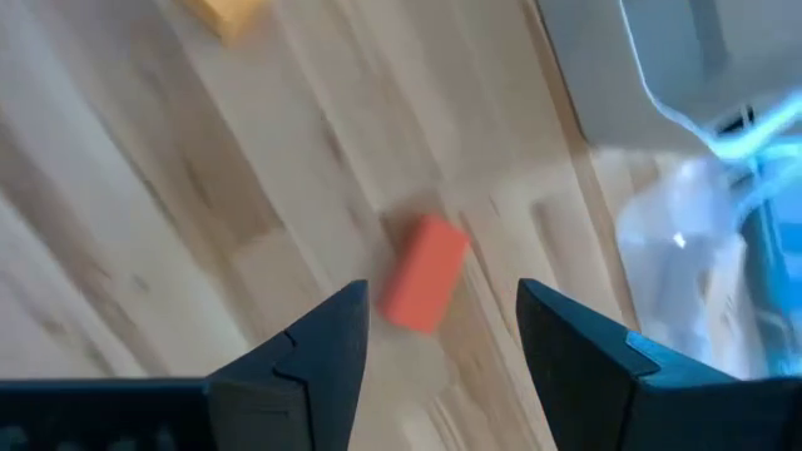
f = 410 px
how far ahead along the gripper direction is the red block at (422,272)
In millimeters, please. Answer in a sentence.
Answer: Only counting the approach direction, the red block at (422,272) is forward of the fingertip plane by 101 mm.
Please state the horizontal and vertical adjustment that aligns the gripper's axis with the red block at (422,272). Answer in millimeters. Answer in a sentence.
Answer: The sideways and vertical offset from the gripper's axis to the red block at (422,272) is 3 mm left and 44 mm down.
